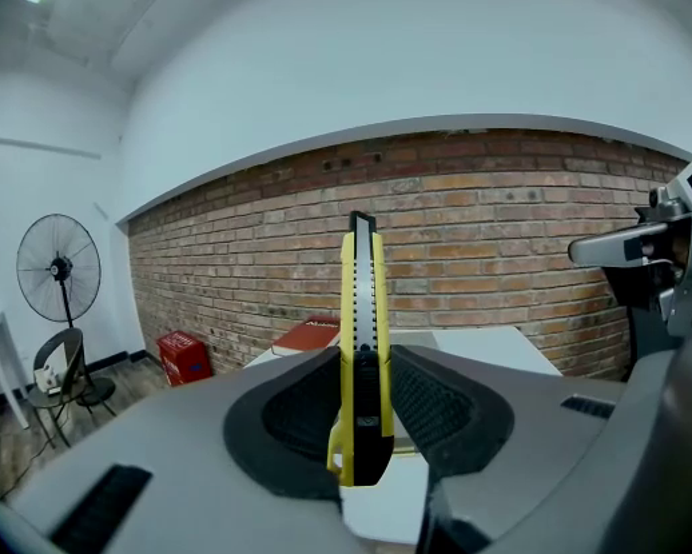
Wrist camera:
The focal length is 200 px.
Input: Depth reading at the spot at (496, 357)? Round it.
Output: ~44 cm
Input: Which of the spot at (432, 287) and the spot at (327, 252) is at the greater distance from the camera?
Output: The spot at (327, 252)
Input: Is the spot at (476, 319) set back farther from the camera than the spot at (350, 274)? (yes/no)
Output: Yes
Input: Could you estimate how far the spot at (535, 156) is from the camera? Round it.
Output: ~44 cm
